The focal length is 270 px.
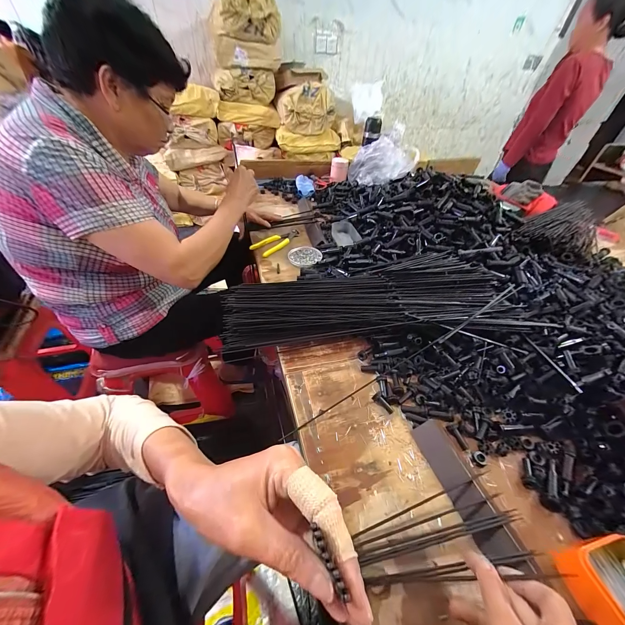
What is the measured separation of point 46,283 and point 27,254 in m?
0.07

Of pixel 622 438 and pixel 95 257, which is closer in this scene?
pixel 622 438

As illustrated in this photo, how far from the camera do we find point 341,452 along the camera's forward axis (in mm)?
378

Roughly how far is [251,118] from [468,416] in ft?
7.37

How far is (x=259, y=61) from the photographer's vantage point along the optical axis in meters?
1.73

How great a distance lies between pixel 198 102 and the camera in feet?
5.37

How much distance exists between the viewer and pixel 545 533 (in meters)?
0.32

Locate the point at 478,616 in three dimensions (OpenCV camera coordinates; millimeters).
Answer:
(154, 282, 246)

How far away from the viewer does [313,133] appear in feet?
5.99

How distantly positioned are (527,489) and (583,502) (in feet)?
0.18

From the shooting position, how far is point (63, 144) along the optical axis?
0.45 m

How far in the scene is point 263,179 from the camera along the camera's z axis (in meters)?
1.05

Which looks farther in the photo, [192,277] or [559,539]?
[192,277]

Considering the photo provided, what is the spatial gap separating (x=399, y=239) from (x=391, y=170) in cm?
42.2

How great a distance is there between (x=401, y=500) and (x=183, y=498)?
0.892 ft

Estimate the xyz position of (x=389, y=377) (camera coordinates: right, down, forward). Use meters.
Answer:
(0.135, 0.114, 0.464)

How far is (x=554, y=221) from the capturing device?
79.8 centimetres

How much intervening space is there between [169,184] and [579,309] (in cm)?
110.4

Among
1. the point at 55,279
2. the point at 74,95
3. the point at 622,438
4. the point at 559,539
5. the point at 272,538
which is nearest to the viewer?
the point at 272,538

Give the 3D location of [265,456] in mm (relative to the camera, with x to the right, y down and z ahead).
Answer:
(-35, 108, 198)

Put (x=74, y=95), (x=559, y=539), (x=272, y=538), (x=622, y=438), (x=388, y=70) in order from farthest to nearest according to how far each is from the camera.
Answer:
(x=388, y=70) → (x=74, y=95) → (x=622, y=438) → (x=559, y=539) → (x=272, y=538)

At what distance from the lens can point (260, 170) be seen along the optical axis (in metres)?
1.02
